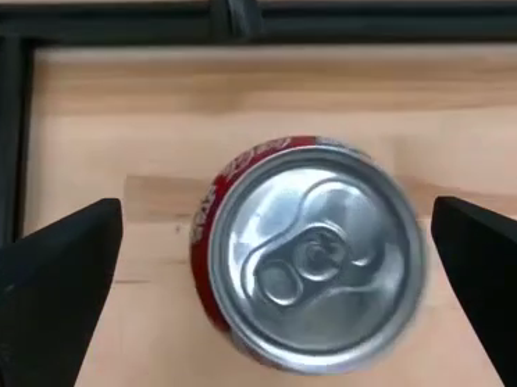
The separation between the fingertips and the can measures 10 millimetres.
